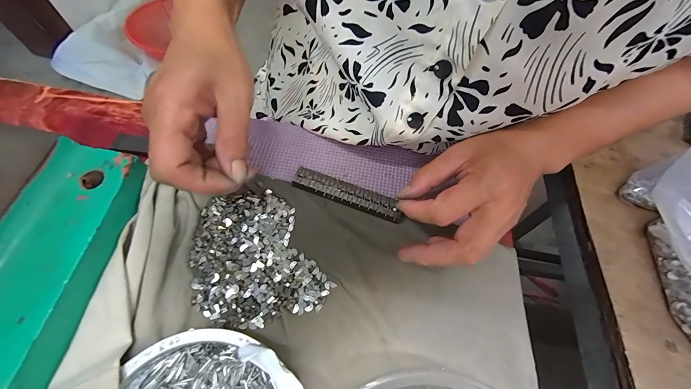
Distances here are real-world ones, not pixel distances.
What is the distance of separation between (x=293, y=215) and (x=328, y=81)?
0.140 m

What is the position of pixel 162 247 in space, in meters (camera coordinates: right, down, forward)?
(-0.133, 0.038, 0.212)

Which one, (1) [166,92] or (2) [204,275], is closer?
(1) [166,92]

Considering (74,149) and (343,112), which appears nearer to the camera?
(74,149)

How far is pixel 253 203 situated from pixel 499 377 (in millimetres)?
226

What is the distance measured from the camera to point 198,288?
0.213 meters

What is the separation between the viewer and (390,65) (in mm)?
212

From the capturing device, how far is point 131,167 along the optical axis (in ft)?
0.686

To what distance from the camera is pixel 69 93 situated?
29.8 cm

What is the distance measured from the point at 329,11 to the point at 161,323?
24.1 cm

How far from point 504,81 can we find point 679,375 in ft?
0.758

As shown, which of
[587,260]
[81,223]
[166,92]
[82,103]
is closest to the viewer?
[166,92]

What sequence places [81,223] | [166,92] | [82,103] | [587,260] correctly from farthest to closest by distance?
[82,103] > [587,260] > [81,223] > [166,92]

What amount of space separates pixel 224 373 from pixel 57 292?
0.108 metres

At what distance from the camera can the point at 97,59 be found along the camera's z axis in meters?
1.133

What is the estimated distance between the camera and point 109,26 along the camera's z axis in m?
1.268

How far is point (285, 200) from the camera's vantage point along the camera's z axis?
25.4 cm

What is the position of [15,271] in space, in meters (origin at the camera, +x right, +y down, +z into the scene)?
(-0.192, 0.045, 0.169)

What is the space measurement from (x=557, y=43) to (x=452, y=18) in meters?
0.058

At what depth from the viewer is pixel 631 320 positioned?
0.690 ft

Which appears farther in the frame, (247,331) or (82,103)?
(82,103)

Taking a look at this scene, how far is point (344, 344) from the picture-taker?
20.7 cm

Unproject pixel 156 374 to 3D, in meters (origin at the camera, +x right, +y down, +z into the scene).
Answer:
(-0.119, 0.113, 0.183)
